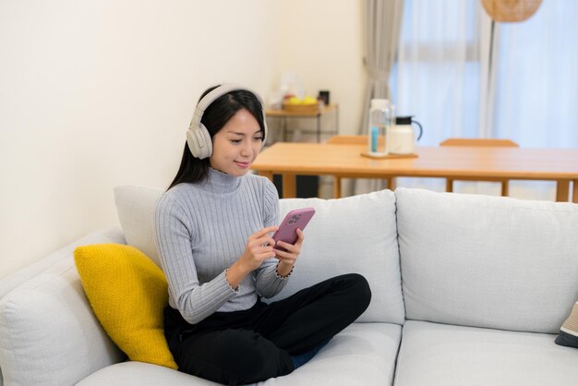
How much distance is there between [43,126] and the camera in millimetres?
2150

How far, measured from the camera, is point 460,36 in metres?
5.21

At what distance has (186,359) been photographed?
5.91ft

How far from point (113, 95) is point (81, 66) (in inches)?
10.5

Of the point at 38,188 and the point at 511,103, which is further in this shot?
the point at 511,103

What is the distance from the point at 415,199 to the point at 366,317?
391 millimetres

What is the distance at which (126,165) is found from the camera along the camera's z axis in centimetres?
281

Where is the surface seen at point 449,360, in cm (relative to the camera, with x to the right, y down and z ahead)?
(42, 44, 190)

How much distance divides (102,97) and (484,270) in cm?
142

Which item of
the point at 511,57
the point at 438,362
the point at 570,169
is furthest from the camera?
the point at 511,57

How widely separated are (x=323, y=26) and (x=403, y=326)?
3.63 metres

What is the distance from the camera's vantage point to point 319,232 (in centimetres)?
221

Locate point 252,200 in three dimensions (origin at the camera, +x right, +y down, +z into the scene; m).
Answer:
(-0.10, 0.02, 2.02)

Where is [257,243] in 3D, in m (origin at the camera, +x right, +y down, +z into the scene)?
(-0.08, 0.12, 1.73)

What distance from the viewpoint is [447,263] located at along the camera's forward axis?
2.17 m

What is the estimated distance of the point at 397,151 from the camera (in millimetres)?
3523

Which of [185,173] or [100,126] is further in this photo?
[100,126]

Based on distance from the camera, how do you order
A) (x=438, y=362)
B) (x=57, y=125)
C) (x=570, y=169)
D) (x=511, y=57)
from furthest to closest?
(x=511, y=57) → (x=570, y=169) → (x=57, y=125) → (x=438, y=362)

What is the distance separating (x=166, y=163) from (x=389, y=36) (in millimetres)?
2520

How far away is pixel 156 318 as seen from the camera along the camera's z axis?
6.30ft

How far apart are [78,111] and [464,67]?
11.7 feet

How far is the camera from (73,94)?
233 cm

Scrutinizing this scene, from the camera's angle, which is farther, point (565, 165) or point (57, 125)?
point (565, 165)
